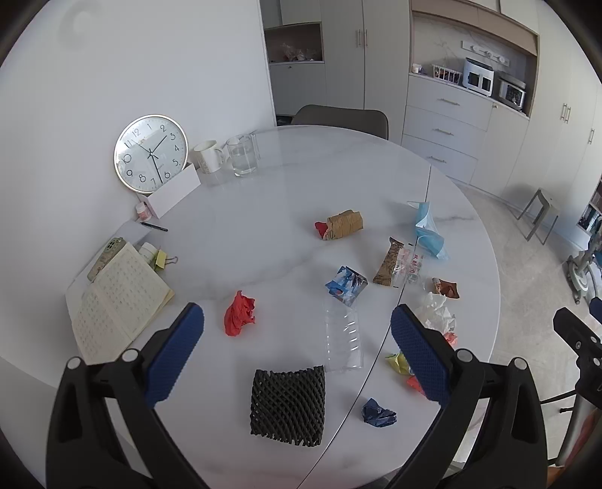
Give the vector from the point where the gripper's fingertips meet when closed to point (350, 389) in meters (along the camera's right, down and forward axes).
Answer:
(0.082, 0.185, 0.168)

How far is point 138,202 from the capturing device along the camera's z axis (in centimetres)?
61.7

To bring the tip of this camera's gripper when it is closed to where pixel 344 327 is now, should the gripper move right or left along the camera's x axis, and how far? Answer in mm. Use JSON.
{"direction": "right", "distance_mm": 81}

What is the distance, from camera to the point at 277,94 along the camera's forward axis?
2.093m

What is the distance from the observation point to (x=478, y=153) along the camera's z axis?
57.53 inches

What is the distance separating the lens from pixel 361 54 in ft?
4.595

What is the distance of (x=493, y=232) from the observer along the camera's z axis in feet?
4.463

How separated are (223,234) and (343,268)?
0.301 m

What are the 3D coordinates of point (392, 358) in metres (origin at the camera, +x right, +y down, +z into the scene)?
(0.147, 0.173, 0.304)

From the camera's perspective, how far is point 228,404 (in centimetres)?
29.3

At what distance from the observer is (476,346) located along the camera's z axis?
29.9 cm

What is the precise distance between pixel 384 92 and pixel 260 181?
1694 millimetres

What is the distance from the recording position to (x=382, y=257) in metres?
0.453

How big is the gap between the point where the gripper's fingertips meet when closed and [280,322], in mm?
274

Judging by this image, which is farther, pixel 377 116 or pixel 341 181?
pixel 377 116

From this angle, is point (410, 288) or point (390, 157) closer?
point (410, 288)

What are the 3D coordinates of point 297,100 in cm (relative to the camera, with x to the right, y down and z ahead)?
(1.2, -149.1, 205.2)

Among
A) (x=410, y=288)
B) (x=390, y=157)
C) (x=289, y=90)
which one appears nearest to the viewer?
(x=410, y=288)

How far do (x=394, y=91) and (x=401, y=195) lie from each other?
1610 mm

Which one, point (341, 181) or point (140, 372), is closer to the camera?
point (140, 372)

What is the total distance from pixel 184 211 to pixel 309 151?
46.8cm

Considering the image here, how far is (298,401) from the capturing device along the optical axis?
0.276 meters

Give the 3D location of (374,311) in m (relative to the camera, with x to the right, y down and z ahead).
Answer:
(0.136, 0.115, 0.380)

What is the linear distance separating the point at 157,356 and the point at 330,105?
236.7 cm

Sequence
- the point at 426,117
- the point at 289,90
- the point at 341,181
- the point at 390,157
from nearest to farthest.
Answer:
the point at 341,181, the point at 390,157, the point at 426,117, the point at 289,90

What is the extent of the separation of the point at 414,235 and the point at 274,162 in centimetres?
50.0

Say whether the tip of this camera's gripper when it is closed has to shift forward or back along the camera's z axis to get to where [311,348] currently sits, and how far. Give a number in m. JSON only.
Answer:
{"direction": "forward", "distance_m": 0.220}
